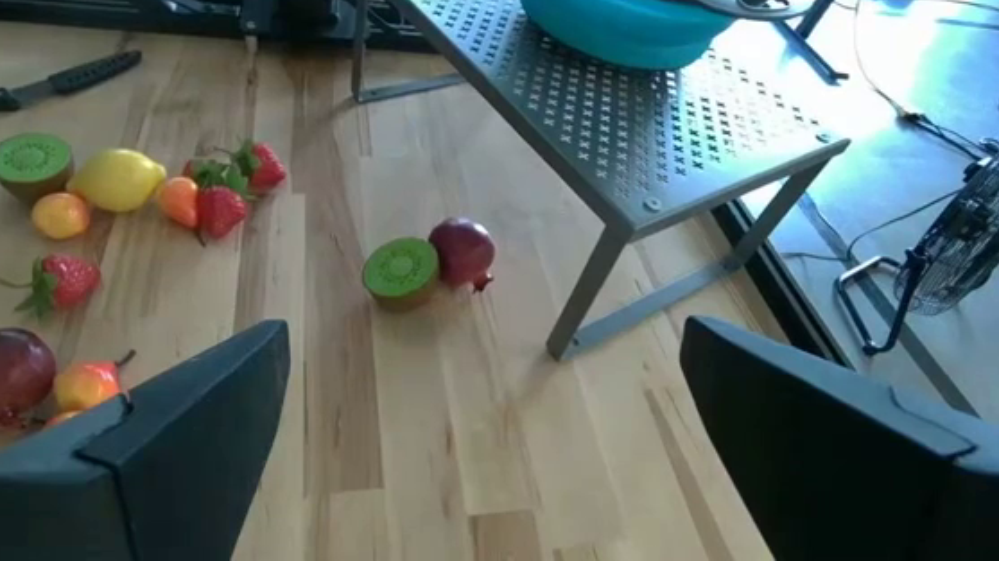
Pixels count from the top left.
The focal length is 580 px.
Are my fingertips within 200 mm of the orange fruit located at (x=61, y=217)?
no
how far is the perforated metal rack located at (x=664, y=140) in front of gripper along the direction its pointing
0.250 m
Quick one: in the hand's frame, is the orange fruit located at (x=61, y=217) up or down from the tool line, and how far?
down 0.064 m
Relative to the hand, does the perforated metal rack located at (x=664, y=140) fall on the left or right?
right
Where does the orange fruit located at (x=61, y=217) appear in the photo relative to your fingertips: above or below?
above
